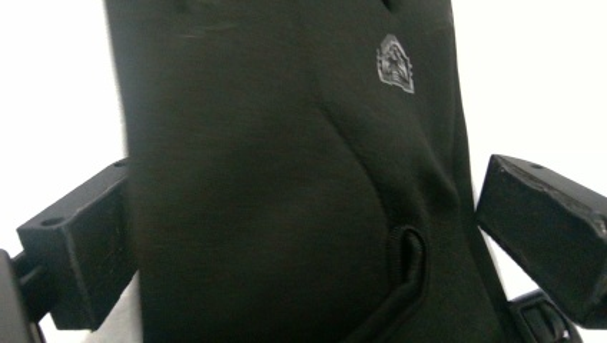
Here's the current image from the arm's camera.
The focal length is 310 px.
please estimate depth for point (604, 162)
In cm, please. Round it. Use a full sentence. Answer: The range from the camera to point (604, 162) is 13 cm.
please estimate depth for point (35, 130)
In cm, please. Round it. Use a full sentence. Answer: The range from the camera to point (35, 130) is 10 cm.
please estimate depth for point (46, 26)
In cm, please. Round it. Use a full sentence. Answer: The range from the camera to point (46, 26) is 11 cm.
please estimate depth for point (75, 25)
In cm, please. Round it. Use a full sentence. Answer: The range from the camera to point (75, 25) is 11 cm.
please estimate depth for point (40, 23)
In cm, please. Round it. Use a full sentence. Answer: The range from the camera to point (40, 23) is 11 cm.
